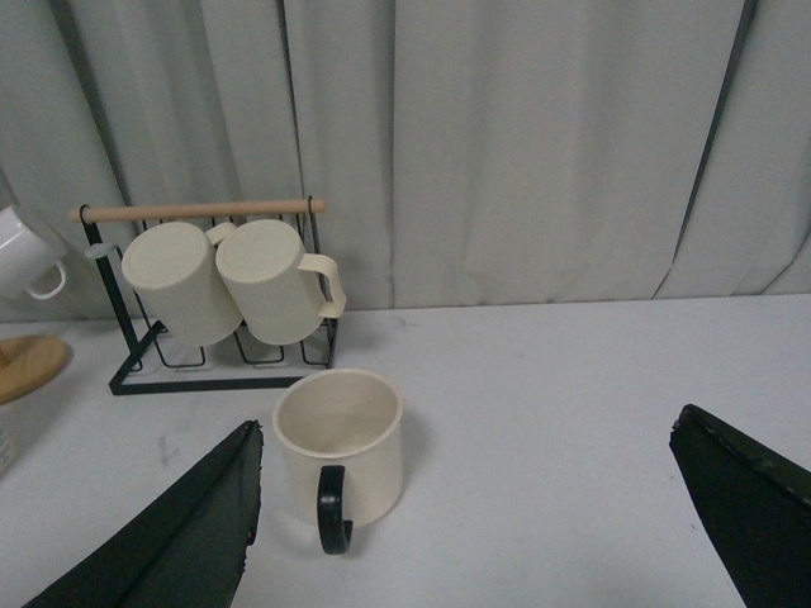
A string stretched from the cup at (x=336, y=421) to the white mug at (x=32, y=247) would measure 13.3 inches.
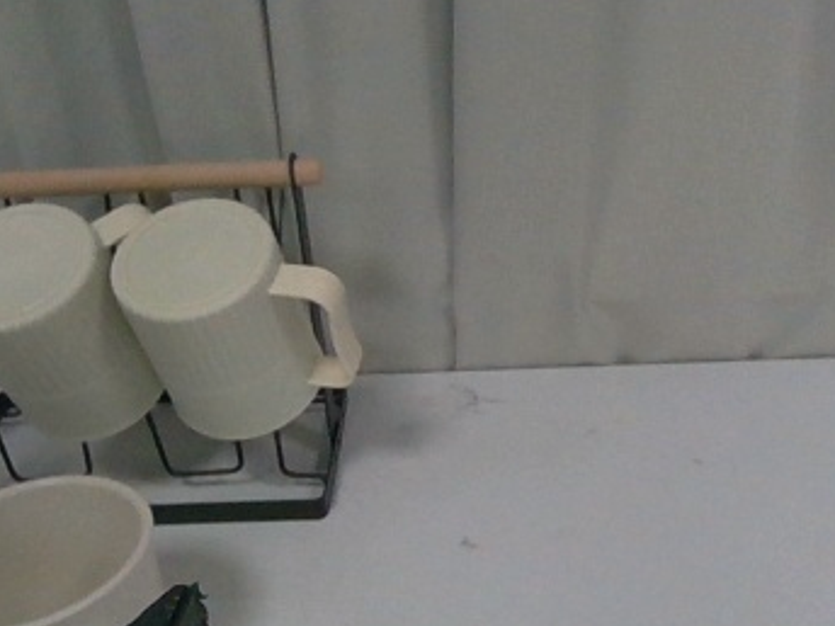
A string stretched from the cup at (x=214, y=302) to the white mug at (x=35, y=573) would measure 5.5 inches.
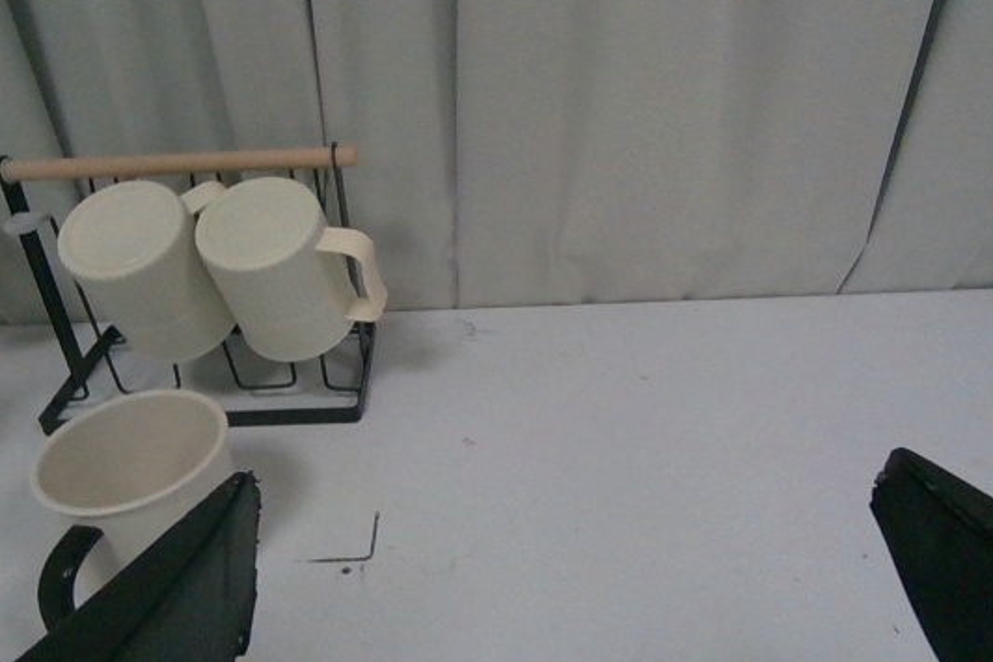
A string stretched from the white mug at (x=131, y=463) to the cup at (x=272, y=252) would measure 5.6 inches.
